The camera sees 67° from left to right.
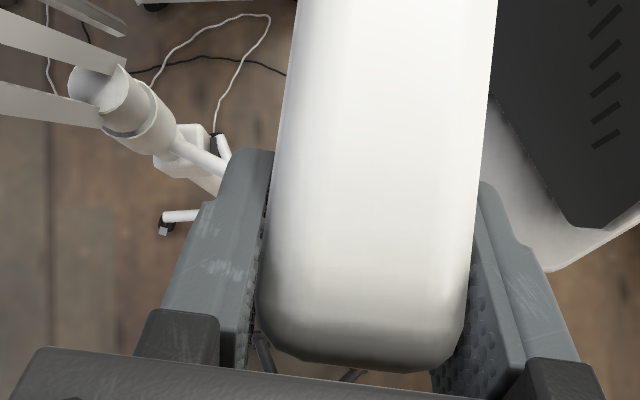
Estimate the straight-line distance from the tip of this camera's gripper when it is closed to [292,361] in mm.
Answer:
1210

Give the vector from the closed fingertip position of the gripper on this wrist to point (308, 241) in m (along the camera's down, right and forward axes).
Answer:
(0.003, -0.011, -0.040)

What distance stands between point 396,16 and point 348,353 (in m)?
0.07

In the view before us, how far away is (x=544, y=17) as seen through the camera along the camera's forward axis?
0.40 metres

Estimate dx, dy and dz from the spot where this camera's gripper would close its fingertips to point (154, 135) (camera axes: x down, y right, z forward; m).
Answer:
(-0.050, -0.123, 0.202)

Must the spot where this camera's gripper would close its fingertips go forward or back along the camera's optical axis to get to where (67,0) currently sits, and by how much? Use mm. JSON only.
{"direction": "forward", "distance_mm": 82}

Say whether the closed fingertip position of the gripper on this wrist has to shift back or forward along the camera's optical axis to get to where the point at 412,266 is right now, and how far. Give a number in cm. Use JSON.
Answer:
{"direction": "back", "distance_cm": 4.0}

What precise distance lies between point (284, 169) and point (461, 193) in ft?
0.12

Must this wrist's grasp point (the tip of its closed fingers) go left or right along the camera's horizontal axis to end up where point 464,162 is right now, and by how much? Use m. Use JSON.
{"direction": "right", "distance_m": 0.019}

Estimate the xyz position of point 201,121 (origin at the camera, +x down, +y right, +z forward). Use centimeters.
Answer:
(-21.3, -32.1, 131.3)

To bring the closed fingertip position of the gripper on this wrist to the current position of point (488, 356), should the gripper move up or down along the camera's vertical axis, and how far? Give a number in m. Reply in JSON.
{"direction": "down", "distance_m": 0.023}

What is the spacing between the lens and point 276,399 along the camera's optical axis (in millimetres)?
63

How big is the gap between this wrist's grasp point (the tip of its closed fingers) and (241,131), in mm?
1221

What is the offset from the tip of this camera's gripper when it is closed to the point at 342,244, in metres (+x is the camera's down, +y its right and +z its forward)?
(0.003, -0.005, -0.041)

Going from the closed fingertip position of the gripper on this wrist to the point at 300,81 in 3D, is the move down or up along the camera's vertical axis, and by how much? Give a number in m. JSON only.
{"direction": "up", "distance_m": 0.029}

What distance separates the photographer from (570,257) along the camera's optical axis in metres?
0.54

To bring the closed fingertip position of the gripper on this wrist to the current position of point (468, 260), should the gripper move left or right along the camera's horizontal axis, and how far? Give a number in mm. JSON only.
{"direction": "right", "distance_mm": 21}

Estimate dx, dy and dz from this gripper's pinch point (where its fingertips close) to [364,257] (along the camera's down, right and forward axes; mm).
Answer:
(5, -1, -40)

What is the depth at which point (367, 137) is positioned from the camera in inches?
3.65

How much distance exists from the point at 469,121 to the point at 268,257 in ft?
0.16
